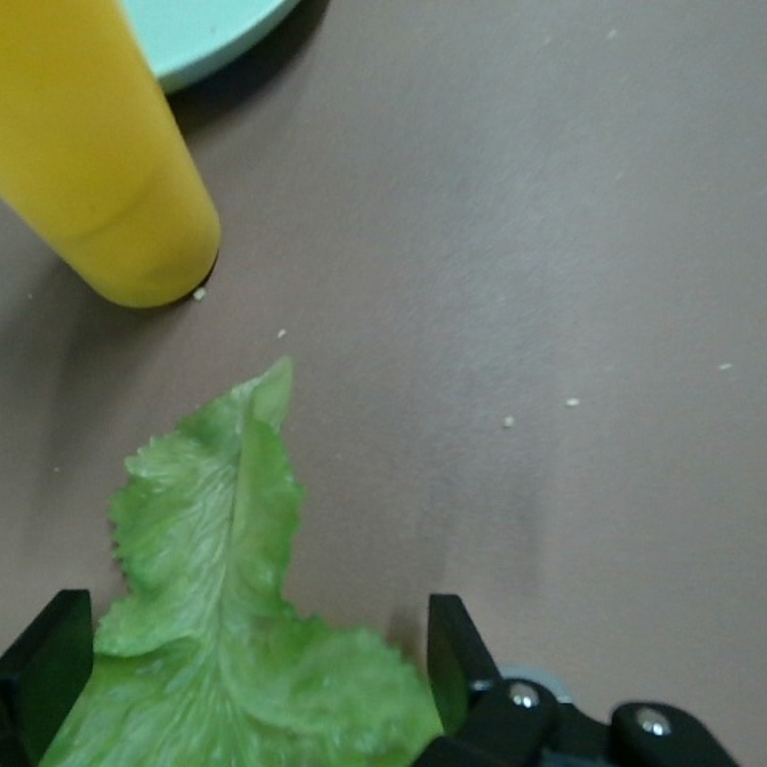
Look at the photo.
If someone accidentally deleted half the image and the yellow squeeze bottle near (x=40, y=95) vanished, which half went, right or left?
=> left
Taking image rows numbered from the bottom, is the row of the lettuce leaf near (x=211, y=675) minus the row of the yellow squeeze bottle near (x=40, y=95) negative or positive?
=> negative
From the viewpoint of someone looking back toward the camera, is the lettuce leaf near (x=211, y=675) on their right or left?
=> right
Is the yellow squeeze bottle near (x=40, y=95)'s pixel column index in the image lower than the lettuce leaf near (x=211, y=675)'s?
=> yes
